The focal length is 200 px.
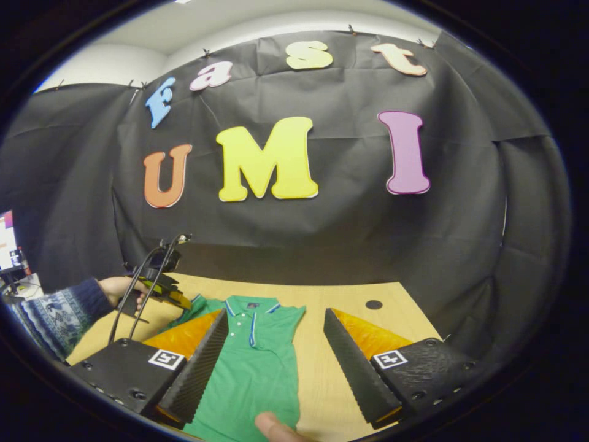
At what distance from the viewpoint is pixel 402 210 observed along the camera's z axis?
1.865 ft

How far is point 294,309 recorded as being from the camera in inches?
20.29

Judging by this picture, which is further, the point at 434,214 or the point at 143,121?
the point at 143,121

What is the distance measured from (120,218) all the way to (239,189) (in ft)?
2.417

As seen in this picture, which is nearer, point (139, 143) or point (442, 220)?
point (442, 220)

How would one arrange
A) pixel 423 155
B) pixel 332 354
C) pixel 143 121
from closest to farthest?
pixel 332 354
pixel 423 155
pixel 143 121

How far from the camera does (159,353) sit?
54 millimetres

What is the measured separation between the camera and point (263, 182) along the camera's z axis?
0.626 metres

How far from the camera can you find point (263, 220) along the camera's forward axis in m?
0.645

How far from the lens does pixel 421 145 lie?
1.646 ft

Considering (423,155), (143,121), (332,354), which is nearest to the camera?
(332,354)

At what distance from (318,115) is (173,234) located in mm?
758

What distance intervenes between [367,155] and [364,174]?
0.073 m

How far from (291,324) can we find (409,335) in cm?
31.2

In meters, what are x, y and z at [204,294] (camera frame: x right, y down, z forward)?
(-0.309, 0.294, 0.593)

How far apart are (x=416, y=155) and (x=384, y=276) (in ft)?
1.600

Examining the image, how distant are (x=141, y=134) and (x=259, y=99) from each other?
25.47 inches

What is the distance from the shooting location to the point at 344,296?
592 millimetres

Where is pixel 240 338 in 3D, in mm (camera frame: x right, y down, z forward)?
(-123, 318, 378)

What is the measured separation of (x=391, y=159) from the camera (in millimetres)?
539

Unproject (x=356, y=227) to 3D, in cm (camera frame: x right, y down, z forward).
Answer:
(19.9, 2.2, 60.6)

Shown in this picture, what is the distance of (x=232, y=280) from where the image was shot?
0.717 m

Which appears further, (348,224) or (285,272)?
(285,272)
